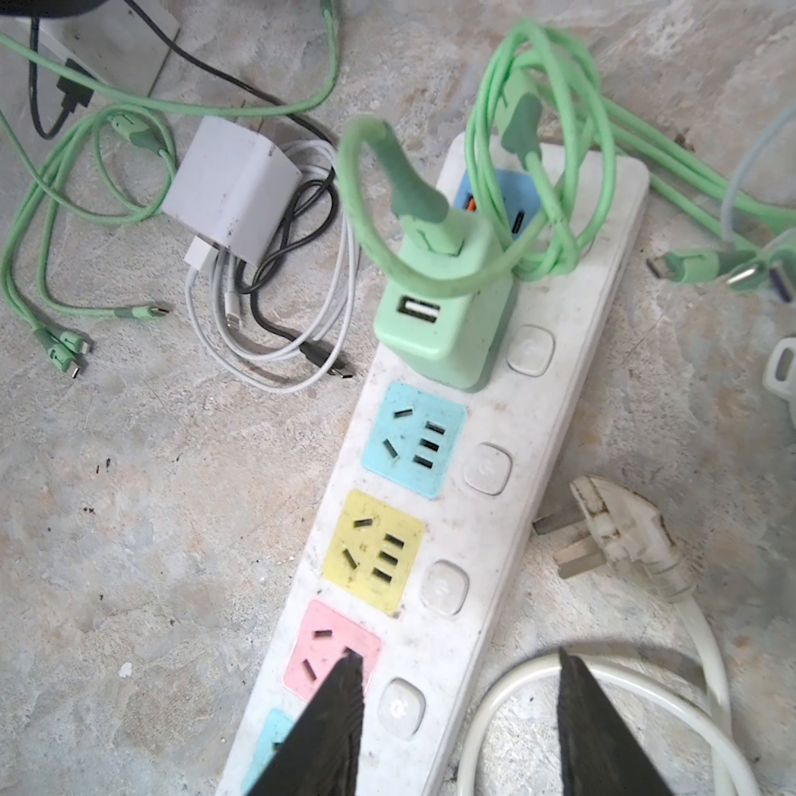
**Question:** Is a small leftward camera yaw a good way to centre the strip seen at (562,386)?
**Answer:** no

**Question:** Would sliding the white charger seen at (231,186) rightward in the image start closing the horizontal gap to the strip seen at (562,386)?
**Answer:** yes

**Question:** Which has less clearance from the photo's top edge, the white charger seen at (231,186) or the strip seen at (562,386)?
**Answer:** the white charger

